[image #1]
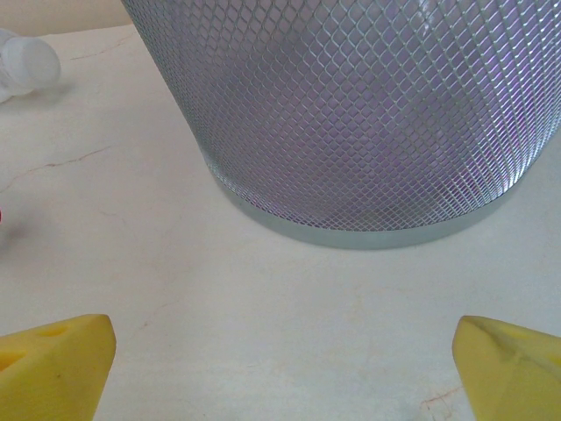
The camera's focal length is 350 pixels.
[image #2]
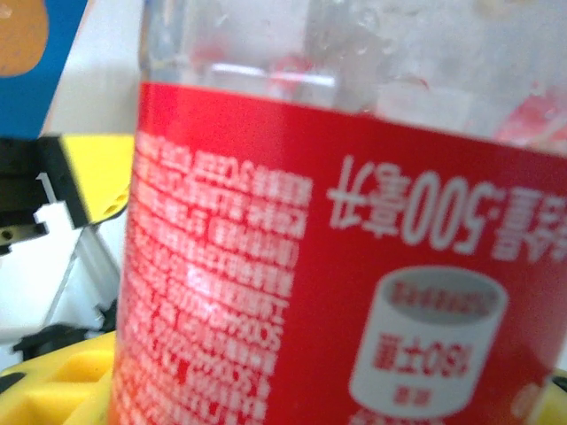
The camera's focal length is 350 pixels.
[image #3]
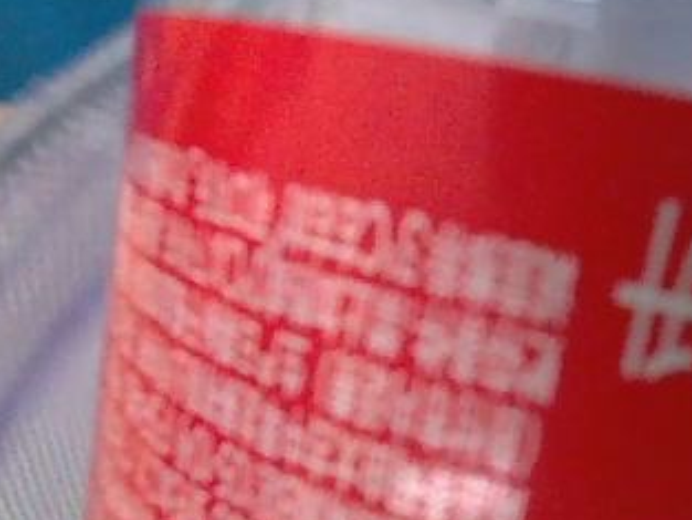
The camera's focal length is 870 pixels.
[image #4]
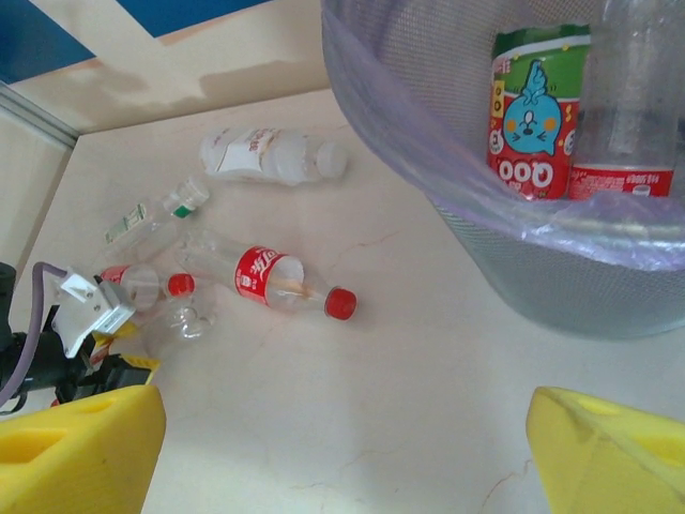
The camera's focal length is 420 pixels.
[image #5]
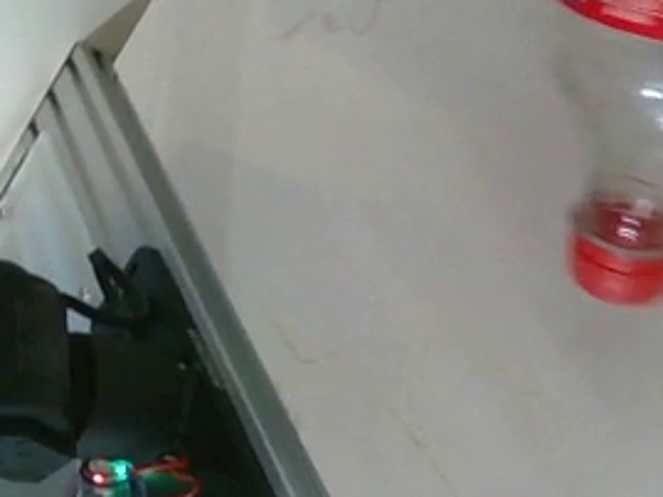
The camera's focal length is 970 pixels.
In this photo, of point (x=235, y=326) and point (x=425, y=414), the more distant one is point (x=235, y=326).
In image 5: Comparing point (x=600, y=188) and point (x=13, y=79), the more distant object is point (x=13, y=79).
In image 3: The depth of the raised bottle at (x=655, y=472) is 4.1 cm.
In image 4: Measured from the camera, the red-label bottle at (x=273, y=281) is 42.9 cm away.
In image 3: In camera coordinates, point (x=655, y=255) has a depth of 4.0 cm.
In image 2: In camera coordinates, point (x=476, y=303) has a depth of 4.5 cm.
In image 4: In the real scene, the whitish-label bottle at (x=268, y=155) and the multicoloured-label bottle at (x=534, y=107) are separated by 30.1 cm, point to point.
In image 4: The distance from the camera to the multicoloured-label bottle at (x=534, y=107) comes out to 28.5 cm.
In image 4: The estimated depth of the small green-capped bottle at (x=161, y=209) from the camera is 56.6 cm.
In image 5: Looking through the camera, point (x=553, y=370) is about 35.8 cm away.
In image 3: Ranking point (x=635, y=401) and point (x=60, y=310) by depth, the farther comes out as point (x=60, y=310).
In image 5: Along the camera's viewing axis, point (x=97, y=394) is 46.5 cm out.
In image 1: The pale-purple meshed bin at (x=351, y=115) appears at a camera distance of 10.4 cm.
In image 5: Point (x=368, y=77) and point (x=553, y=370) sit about 18.6 cm from each other.
